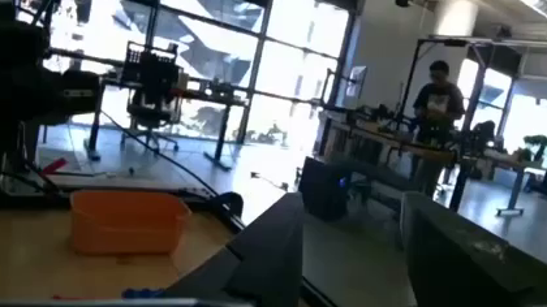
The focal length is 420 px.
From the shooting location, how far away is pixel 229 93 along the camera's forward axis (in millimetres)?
4499

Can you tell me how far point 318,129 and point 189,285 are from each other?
4299 millimetres

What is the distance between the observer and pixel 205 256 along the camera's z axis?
25.49 inches

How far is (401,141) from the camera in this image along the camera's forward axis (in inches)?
129.35

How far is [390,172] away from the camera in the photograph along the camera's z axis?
3583 millimetres

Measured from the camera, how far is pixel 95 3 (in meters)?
4.191

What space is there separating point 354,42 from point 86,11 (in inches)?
110.31

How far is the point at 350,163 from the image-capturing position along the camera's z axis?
3.721m

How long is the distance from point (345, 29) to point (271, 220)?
5302mm

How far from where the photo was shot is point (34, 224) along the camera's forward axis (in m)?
0.641

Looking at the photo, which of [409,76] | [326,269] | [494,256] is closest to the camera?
[494,256]

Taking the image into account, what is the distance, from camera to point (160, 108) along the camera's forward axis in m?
3.965

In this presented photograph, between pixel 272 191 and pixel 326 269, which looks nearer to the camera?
pixel 326 269

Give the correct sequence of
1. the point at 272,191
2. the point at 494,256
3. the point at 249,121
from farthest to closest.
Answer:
the point at 249,121 → the point at 272,191 → the point at 494,256

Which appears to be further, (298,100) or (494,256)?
(298,100)

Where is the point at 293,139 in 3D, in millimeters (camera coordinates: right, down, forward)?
(251, -164, 5049)

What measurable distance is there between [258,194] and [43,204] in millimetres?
3052

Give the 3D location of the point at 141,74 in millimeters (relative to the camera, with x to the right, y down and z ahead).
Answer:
(-1142, -692, 3851)

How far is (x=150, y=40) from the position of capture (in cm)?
442.7

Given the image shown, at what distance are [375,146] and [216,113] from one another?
1.747 meters

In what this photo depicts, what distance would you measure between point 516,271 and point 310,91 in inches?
200.60

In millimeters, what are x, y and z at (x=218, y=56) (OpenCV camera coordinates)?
(-588, -1057, 4693)

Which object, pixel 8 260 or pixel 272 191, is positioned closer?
pixel 8 260
